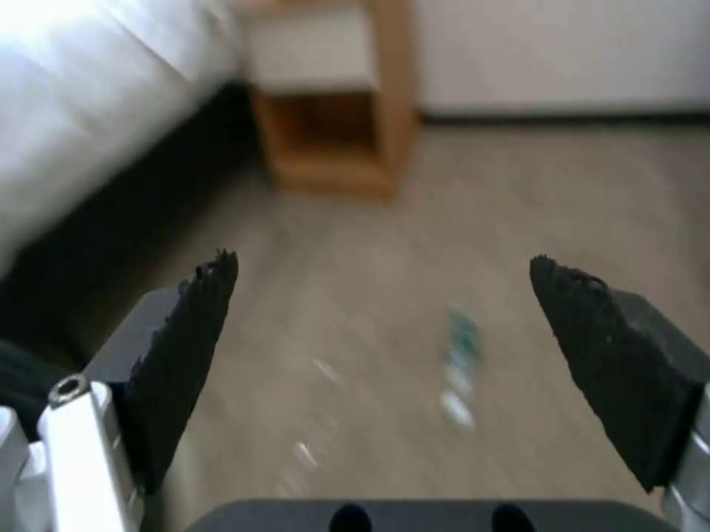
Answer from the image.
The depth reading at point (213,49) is 89 centimeters.
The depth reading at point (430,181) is 110 centimeters.
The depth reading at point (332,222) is 107 centimeters.
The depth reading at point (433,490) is 57 centimeters.
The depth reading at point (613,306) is 9 centimeters.
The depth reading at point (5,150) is 57 centimeters.
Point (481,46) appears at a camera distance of 113 centimeters.
